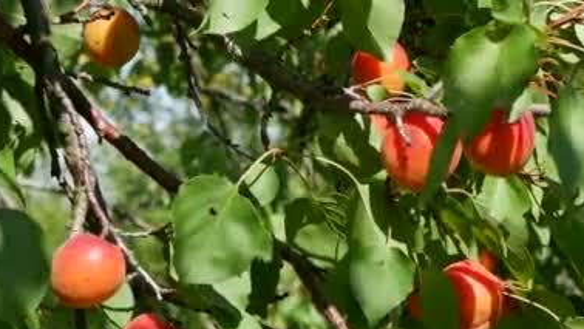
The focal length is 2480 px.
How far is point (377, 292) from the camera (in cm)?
132.4
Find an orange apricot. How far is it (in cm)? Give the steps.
Pixel: (413, 152)
Endpoints: (400, 186), (425, 115)
Apparent size = √((425 − 400)² + (186 − 115)²) = 75 px
Actual size ≈ 3.9 cm
Distance = focal length × actual size ÷ apparent size = 2480 × 3.9 ÷ 75 = 129.0 cm
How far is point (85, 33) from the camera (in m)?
1.660
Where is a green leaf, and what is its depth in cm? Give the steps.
Pixel: (376, 264)
Endpoints: (359, 190), (387, 314)
Apparent size = √((387 − 359)² + (314 − 190)²) = 127 px
Actual size ≈ 6.8 cm
Distance = focal length × actual size ÷ apparent size = 2480 × 6.8 ÷ 127 = 132.8 cm
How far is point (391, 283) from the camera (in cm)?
132.4
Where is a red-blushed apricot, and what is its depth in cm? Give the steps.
Pixel: (471, 298)
Endpoints: (414, 294), (504, 309)
Apparent size = √((504 − 414)² + (309 − 294)²) = 91 px
Actual size ≈ 5.2 cm
Distance = focal length × actual size ÷ apparent size = 2480 × 5.2 ÷ 91 = 141.7 cm
